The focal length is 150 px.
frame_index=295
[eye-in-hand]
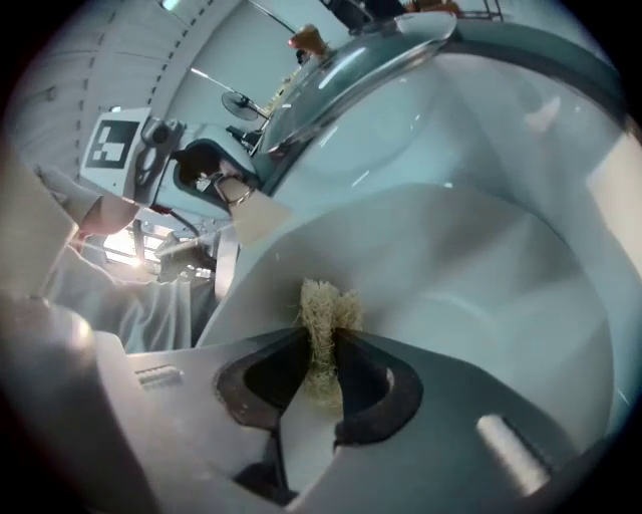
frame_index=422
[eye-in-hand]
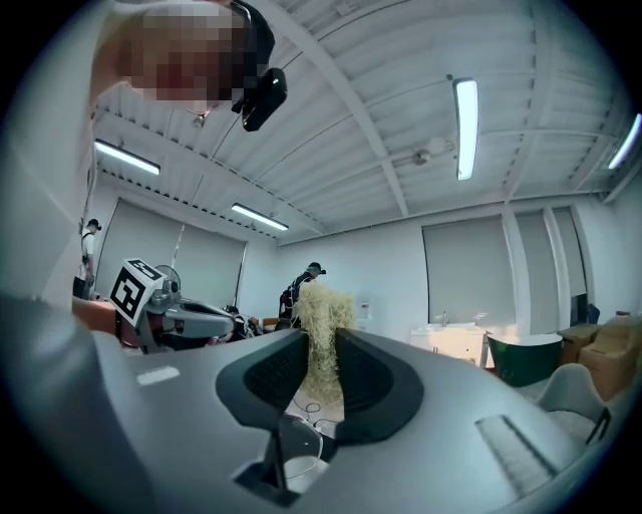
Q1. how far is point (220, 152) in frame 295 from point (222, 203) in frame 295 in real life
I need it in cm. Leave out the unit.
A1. 6.1

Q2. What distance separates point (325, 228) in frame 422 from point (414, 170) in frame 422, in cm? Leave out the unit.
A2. 225.1

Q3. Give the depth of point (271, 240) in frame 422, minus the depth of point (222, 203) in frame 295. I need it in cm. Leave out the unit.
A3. 437.4

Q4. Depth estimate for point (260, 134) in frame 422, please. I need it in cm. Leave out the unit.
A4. 133.0

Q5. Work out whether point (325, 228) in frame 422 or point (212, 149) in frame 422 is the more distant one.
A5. point (325, 228) in frame 422

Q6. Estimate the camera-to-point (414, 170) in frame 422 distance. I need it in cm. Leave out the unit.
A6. 166.9

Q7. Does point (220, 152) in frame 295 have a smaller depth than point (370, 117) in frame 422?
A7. Yes.

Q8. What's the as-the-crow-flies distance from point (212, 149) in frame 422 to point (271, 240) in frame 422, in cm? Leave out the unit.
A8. 324.0

